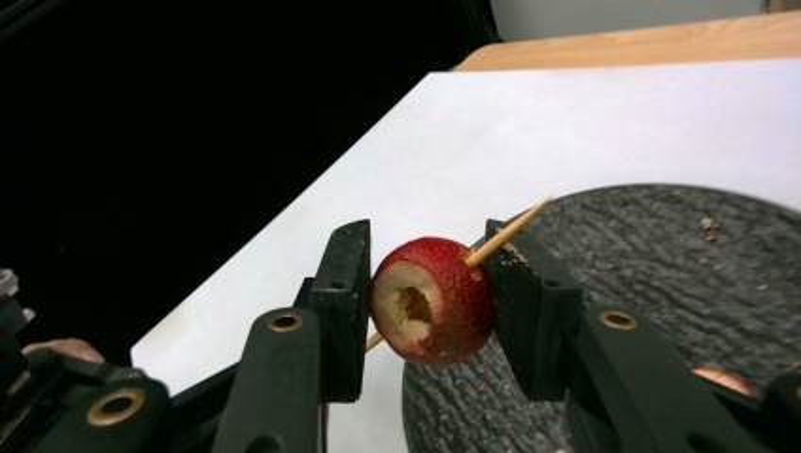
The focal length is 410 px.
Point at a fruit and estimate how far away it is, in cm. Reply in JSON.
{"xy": [433, 301], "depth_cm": 8.4}
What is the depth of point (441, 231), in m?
0.331
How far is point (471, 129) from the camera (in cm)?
41.4
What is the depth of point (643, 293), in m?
0.202
